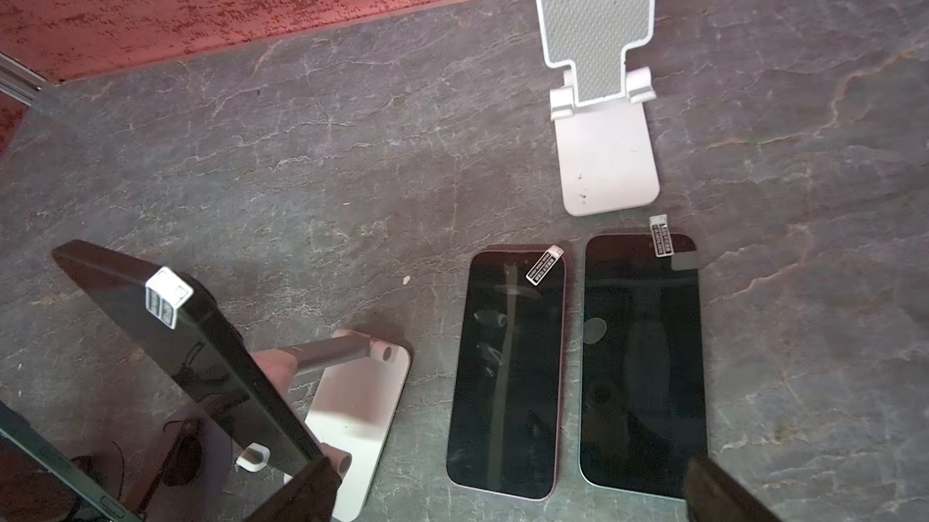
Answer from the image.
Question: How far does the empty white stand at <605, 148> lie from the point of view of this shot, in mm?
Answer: 270

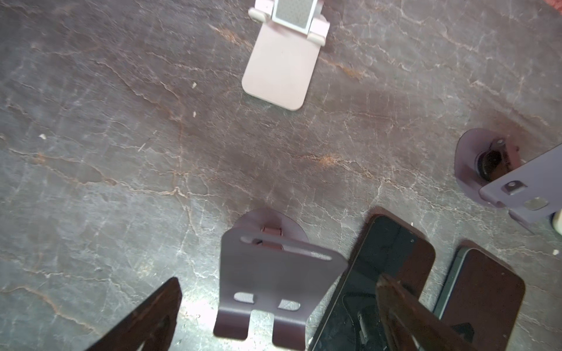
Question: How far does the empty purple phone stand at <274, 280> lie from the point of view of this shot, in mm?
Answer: 103

